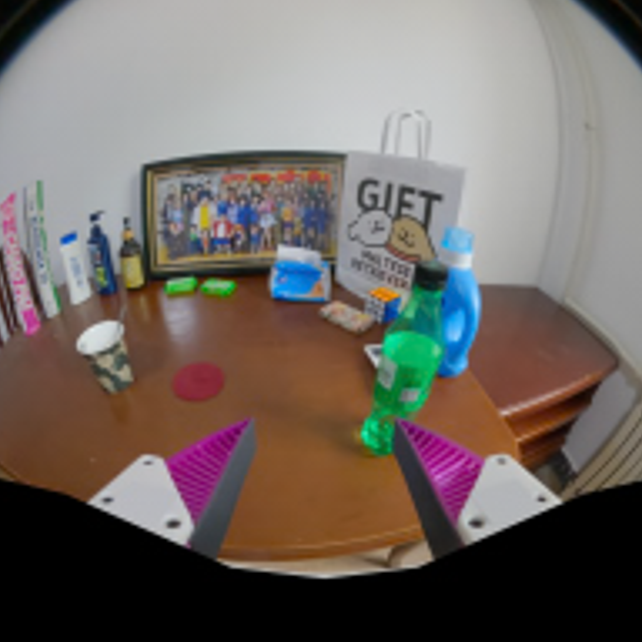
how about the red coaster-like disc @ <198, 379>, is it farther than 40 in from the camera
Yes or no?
No
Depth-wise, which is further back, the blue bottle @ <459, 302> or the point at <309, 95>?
The point at <309, 95>
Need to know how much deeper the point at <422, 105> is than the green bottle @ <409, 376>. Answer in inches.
17.1 in
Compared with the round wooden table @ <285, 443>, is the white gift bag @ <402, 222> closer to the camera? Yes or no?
No
